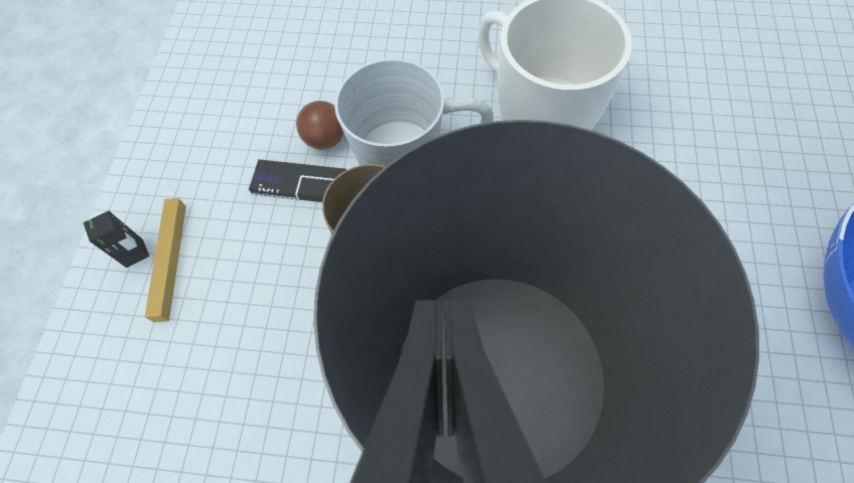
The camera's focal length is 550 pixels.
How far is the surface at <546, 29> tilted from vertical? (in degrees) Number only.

2

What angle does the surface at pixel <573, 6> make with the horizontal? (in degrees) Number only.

90

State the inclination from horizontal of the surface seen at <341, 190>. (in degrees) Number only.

89

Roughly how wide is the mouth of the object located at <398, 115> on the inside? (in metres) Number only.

0.08

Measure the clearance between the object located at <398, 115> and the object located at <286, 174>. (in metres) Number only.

0.01

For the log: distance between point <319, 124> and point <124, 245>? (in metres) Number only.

0.18

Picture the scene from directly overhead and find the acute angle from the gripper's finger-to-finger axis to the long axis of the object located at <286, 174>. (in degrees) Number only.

9

